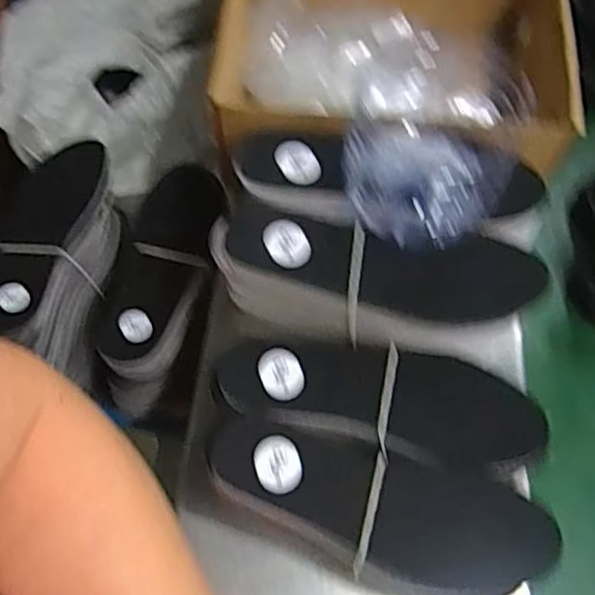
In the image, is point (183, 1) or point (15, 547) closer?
point (15, 547)

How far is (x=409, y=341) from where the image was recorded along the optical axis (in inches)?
17.44

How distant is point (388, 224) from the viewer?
44.2 cm

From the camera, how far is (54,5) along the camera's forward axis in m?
1.100

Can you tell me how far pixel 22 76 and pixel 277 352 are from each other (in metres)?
0.809

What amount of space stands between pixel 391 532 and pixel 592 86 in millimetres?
462

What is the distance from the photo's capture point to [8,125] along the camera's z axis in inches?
38.68

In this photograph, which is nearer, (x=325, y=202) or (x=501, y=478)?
(x=501, y=478)

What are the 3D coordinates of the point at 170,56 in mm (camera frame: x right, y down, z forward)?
(-198, -375, 1051)

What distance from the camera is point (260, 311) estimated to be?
50.3cm

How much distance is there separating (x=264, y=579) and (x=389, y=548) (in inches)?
3.52

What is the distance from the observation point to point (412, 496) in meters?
0.404

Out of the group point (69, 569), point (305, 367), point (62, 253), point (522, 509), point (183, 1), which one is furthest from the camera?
point (183, 1)

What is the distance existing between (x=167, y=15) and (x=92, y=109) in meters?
0.247

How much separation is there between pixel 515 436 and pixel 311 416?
12.9 centimetres

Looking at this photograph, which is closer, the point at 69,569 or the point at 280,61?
the point at 69,569

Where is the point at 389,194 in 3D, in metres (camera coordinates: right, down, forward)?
(0.062, -0.068, 0.448)

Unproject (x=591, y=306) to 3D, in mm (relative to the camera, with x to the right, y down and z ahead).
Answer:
(231, 7, 525)

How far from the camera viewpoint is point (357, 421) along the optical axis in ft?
1.389

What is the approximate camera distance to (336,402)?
42.9cm

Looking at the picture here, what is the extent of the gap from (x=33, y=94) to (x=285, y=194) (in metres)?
0.715

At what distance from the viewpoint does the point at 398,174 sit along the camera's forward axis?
0.452 meters

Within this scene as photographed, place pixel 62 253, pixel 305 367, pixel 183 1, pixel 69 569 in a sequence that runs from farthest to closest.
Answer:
pixel 183 1
pixel 62 253
pixel 305 367
pixel 69 569
